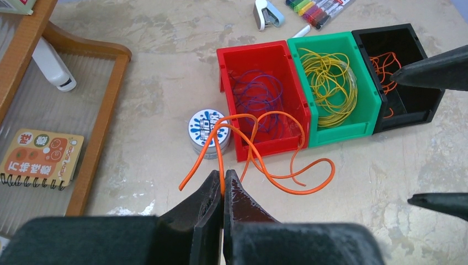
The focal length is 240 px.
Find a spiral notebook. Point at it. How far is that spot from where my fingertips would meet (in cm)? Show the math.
Where the fingertips would meet: at (225, 175), depth ≈ 14.8 cm
Spiral notebook: at (38, 165), depth ≈ 35.1 cm
Ahead = object depth − fingertip depth = 35.1 − 14.8 = 20.3 cm
Right of the fingertips ≈ -29.1 cm
Down from the fingertips ≈ 2.1 cm
Straight-line distance = √(ahead² + right² + down²) = √(20.3² + (-29.1)² + 2.1²) = 35.5 cm
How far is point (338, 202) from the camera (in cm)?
40.0
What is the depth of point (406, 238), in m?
0.39
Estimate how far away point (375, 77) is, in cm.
38.8
